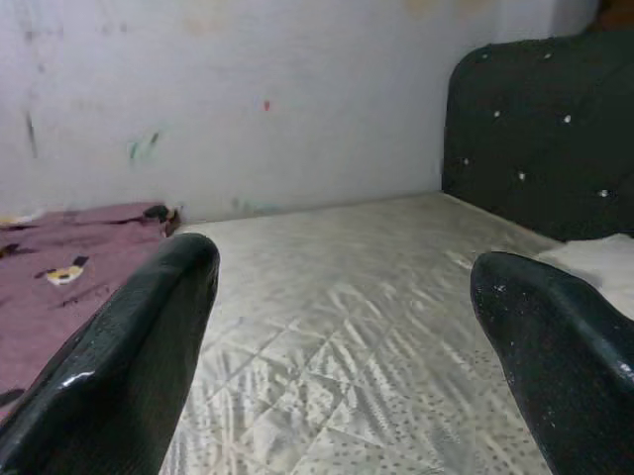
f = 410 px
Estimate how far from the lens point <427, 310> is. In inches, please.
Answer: 34.3 in
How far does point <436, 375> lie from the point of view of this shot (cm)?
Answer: 68.4 cm
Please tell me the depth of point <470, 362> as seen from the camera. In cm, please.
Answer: 71.1 cm
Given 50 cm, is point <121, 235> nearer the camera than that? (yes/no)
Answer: No
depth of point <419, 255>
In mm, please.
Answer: 1123 mm
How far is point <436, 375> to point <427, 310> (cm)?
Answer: 20.6 cm
